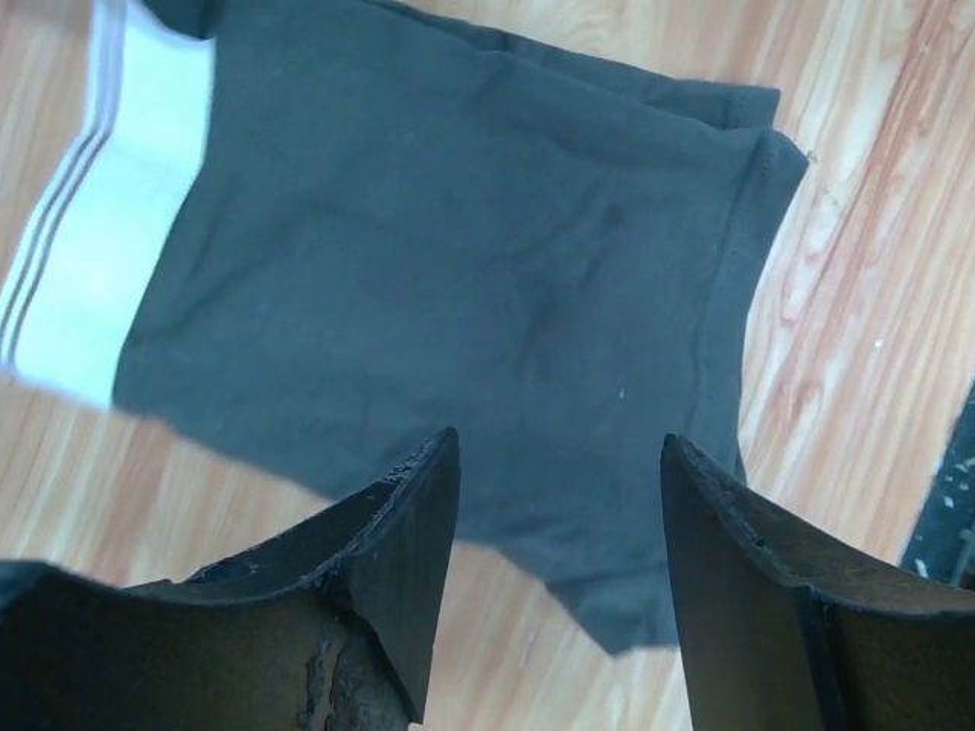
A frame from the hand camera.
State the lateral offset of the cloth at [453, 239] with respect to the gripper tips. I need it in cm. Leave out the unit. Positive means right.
-3.7
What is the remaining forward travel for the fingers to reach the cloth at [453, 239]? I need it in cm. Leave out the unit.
9.1
